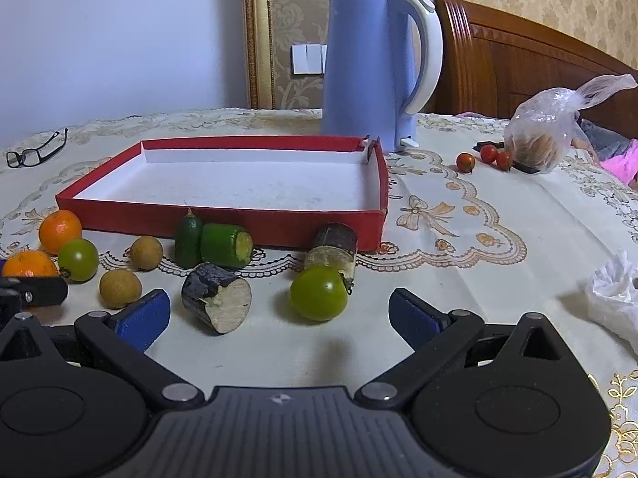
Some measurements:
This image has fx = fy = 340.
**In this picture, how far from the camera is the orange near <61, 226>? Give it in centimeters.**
26.0 cm

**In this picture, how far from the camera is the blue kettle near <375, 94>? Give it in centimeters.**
42.8 cm

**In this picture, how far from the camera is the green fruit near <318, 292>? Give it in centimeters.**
19.0 cm

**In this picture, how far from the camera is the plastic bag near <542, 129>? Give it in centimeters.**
34.2 cm

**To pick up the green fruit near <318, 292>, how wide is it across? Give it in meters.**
0.034 m

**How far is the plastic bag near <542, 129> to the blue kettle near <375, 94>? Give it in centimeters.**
24.1 cm

